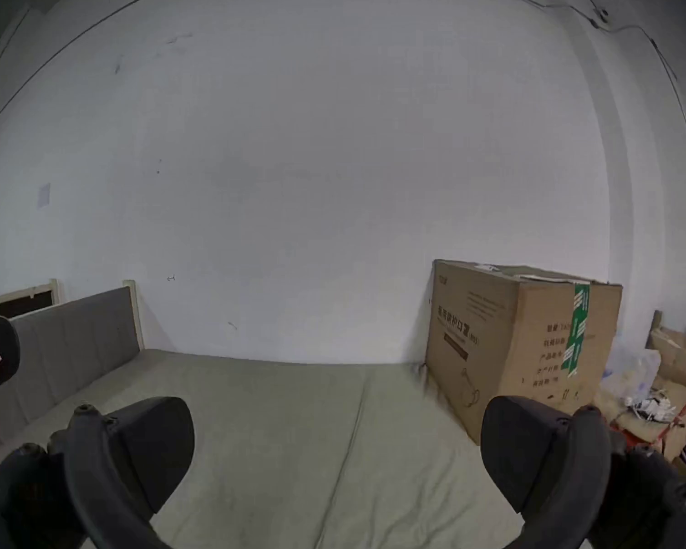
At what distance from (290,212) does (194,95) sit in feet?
2.80

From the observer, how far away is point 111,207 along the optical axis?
3.393ft

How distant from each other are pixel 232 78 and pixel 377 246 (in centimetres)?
112.2

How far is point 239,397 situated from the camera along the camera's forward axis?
0.83 meters

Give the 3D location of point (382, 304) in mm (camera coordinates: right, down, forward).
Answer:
(179, 136, 1154)

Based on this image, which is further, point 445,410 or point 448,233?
point 448,233

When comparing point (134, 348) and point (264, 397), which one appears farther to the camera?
point (134, 348)

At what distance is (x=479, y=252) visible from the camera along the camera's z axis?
112.2 cm

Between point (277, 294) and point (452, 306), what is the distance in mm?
740

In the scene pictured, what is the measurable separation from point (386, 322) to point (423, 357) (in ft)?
0.89

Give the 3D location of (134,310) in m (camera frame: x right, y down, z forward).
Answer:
(-1.111, 0.186, 1.074)

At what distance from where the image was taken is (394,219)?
1.10 meters

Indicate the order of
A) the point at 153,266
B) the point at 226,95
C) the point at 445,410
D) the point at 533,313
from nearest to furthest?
the point at 533,313 → the point at 445,410 → the point at 226,95 → the point at 153,266

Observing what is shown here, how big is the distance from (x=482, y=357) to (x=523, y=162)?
3.471 ft

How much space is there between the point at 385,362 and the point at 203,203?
3.759 ft

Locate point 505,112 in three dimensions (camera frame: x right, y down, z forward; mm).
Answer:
(862, -858, 1023)

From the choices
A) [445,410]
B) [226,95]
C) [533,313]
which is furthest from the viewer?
[226,95]

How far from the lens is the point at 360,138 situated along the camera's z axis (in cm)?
104.9

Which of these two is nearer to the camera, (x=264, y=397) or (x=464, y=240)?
(x=264, y=397)

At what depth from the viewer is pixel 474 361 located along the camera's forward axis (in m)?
0.72

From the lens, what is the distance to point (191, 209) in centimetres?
106.4

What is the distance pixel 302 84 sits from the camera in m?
1.00

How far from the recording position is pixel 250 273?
111.4 centimetres
